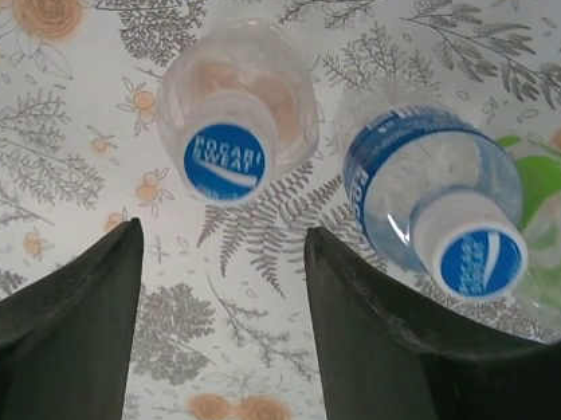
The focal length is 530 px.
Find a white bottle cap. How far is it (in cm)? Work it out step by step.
Position in the image: (470, 247)
Edges: (436, 200), (503, 293)
Size in the image = √((503 - 436)² + (293 - 200)²) = 115 px
Real size ≈ 3.5 cm
Distance = focal length × real size / size in the image = 530 × 3.5 / 115 = 16.1 cm
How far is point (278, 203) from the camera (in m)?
0.34
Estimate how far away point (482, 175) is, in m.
0.19
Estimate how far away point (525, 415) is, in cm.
4.5
